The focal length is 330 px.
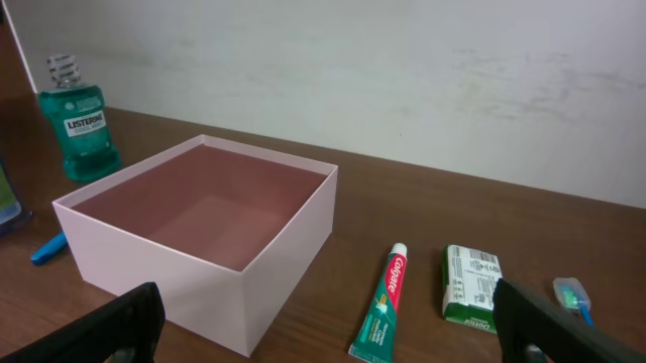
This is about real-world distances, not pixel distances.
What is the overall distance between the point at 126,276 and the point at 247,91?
47.3 centimetres

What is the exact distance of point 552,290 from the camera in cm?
34.6

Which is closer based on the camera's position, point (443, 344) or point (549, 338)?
point (549, 338)

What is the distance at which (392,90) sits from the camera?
573mm

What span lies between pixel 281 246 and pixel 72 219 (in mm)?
175

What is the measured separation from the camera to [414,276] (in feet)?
1.159

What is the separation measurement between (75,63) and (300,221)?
400 millimetres

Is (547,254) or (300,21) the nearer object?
(547,254)

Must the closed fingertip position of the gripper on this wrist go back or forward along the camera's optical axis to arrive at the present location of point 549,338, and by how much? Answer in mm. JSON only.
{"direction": "back", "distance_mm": 23}

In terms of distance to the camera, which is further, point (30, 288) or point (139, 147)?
point (139, 147)

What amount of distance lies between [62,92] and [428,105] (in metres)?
0.551

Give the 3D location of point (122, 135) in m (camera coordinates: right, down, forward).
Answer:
(-0.398, -0.090, 0.655)

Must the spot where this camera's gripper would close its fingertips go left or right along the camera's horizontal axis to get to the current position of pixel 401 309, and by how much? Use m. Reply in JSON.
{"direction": "right", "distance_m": 0.078}

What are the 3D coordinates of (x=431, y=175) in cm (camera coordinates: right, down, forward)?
(19.6, -0.8, 57.6)

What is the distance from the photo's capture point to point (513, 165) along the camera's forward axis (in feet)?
1.836

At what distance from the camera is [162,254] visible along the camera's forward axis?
0.237 metres

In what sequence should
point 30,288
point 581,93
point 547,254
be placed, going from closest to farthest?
point 30,288, point 547,254, point 581,93

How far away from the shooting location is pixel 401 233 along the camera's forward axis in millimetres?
421

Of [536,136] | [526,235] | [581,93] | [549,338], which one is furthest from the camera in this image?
[536,136]

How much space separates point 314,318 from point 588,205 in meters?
0.495

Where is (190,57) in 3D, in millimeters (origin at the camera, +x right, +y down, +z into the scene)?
(-271, -256, 680)

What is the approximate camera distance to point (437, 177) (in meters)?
0.574

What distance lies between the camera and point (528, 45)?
48.0 centimetres

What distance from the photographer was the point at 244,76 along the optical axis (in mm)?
657

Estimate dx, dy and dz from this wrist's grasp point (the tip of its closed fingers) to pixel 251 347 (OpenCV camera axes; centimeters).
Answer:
(-5.5, 9.9, 16.7)

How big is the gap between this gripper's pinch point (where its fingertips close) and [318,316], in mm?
225

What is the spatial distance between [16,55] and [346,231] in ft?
3.218
